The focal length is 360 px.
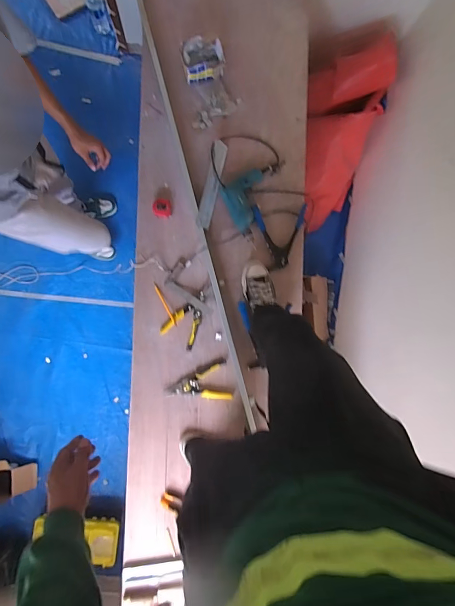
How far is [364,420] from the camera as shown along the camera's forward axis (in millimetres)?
642

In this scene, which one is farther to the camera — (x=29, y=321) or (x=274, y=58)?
(x=29, y=321)

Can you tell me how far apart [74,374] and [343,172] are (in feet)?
5.590

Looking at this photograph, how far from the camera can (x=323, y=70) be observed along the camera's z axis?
1.492 meters

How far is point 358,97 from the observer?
5.099 ft

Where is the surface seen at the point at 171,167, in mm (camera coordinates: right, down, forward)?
(-191, -459, 1225)

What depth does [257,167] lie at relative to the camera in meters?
1.277

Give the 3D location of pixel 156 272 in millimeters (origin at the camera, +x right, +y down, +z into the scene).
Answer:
(-242, -103, 1246)

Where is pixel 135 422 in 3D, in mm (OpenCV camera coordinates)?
(-320, 418, 1271)

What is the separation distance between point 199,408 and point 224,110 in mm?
1047

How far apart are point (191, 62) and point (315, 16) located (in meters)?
0.569

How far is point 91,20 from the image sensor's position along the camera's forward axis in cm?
176.0

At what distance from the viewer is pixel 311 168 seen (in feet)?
5.677

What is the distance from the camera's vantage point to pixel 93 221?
130.8cm

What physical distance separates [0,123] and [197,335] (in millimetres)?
808

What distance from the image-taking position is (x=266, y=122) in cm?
128.1

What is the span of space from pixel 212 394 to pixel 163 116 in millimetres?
968

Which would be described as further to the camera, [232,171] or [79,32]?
[79,32]

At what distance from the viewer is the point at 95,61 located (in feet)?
5.985

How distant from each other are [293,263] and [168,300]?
45.9cm

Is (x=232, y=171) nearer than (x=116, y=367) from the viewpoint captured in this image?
Yes
